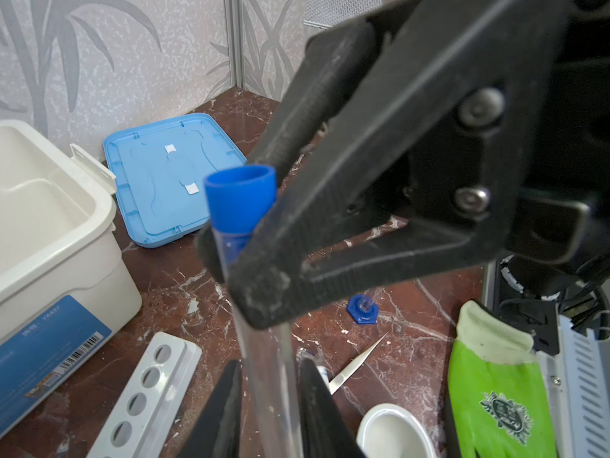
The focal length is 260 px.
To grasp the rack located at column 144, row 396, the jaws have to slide left.
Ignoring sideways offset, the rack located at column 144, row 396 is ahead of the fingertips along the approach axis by 93 mm.
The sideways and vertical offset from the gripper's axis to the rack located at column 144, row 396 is 120 mm to the left and 158 mm down.
